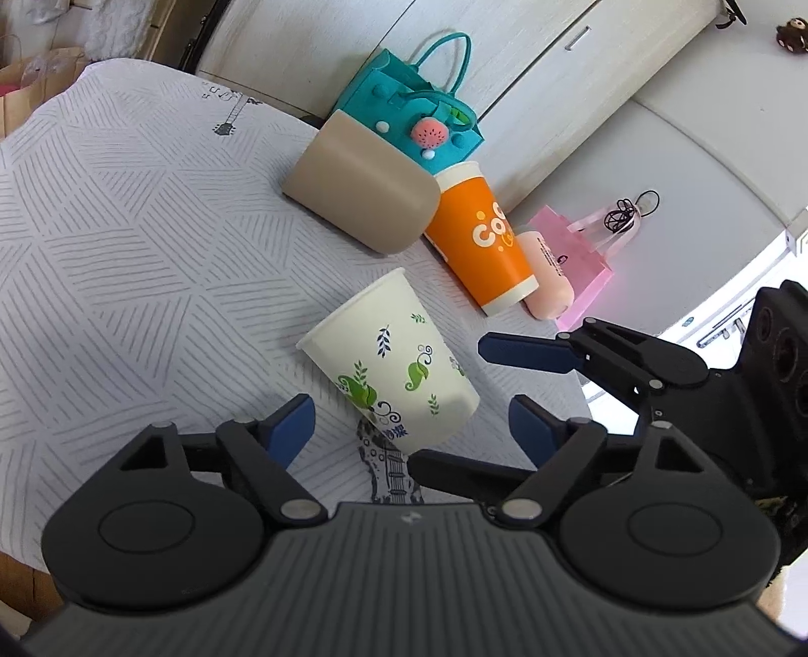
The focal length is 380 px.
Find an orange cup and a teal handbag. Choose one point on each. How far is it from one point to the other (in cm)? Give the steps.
Orange cup: pixel (469, 231), depth ≈ 32.7 cm
Teal handbag: pixel (422, 119), depth ≈ 67.6 cm
Difference in the image plane ≈ 31.0 cm
Depth difference = 67.6 - 32.7 = 34.9 cm
Distance = √(difference in the image plane² + depth difference²) = √(31.0² + 34.9²) = 46.7 cm
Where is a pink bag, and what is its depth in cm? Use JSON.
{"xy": [582, 251], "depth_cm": 90.2}
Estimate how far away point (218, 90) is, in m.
0.29
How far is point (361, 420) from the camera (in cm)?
19.8
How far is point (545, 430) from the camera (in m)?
0.12
